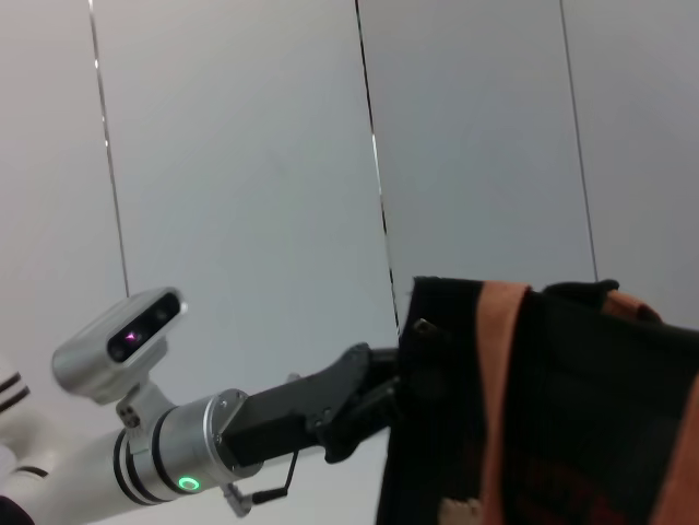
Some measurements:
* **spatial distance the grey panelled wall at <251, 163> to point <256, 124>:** 5.9 cm
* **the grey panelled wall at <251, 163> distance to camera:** 96.0 cm
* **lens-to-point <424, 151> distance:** 93.8 cm
